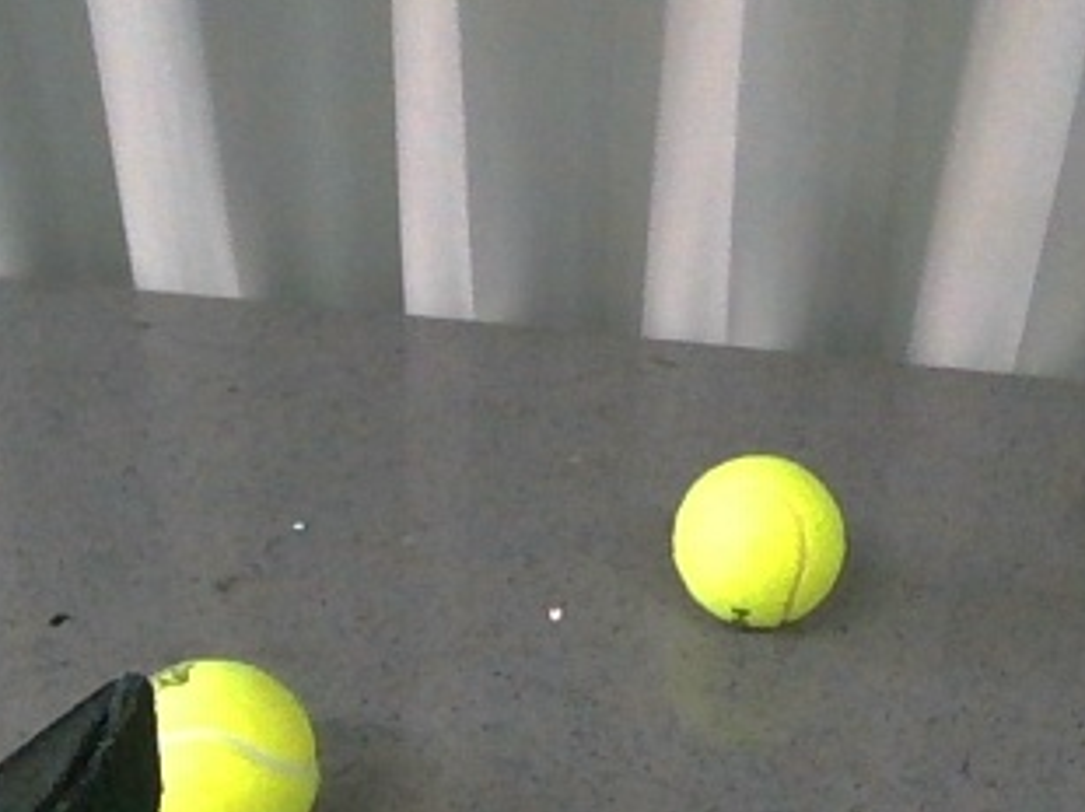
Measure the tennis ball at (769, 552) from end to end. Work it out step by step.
Actual size ≈ 6.4 cm
Opposite edges: (698, 481), (817, 600)
Size in pixels = √((817 - 698)² + (600 - 481)²) = 168 px
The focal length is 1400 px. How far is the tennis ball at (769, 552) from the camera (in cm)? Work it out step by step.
Depth = focal length · actual size / size in pixels = 1400 · 6.4 / 168 = 53.3 cm
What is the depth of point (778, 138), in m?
0.695
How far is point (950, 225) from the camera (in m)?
0.713
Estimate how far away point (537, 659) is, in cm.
53.2
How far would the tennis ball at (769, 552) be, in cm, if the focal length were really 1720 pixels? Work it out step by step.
Depth = focal length · actual size / size in pixels = 1720 · 6.4 / 168 = 65.5 cm
